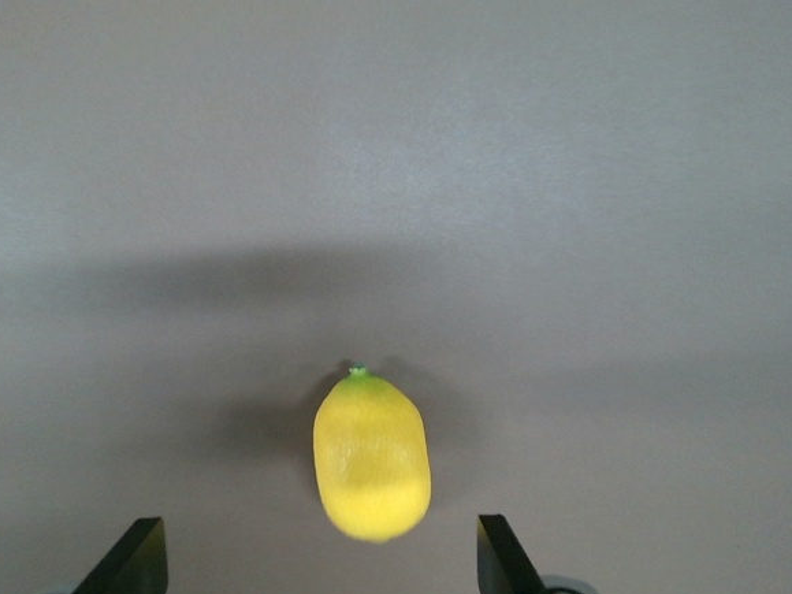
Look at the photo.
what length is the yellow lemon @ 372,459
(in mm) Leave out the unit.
92
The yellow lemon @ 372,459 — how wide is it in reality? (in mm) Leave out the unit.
59
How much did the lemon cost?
I can't tell from the photo what the lemon cost.
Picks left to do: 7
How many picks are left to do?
7 picks
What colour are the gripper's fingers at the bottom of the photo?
The gripper's fingers are black.
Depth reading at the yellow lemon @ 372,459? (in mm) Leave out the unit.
259
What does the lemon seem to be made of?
Possibly plastic or foam, like an artificial fruit.
